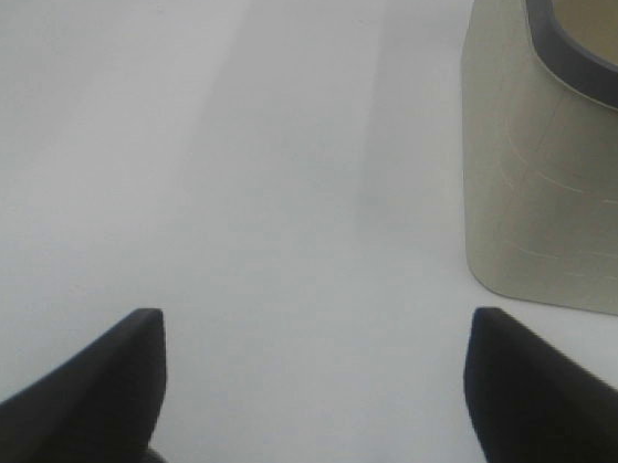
Query: How much distance separates the camera from the beige bin near (559,201)? Reply in plain English. If it isn't there, say 'missing'.
Result: It's about 31.0 centimeters away.
Query: How far apart, point to point, are pixel (310,235) and pixel (265,4)? Reply in plain English.
Result: I get 33.4 centimeters.
